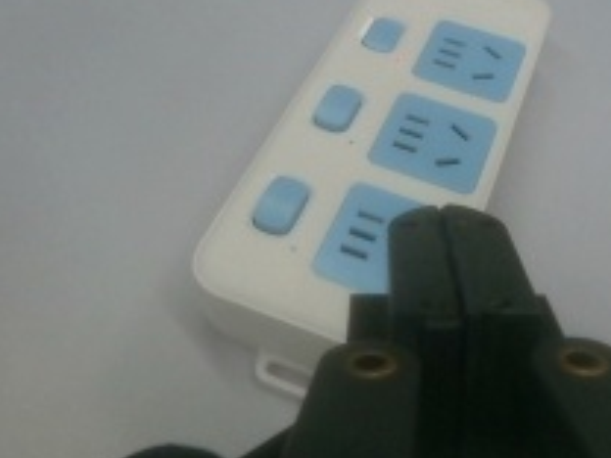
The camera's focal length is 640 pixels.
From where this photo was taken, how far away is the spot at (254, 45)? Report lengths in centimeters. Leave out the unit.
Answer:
26.9
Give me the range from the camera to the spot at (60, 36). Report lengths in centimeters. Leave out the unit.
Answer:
27.3
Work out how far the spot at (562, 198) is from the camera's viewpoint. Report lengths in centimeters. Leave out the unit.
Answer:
22.3
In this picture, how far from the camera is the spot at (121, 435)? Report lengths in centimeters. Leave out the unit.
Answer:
18.2
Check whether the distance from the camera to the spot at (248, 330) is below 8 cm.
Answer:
no
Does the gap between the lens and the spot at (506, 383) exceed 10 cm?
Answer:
no
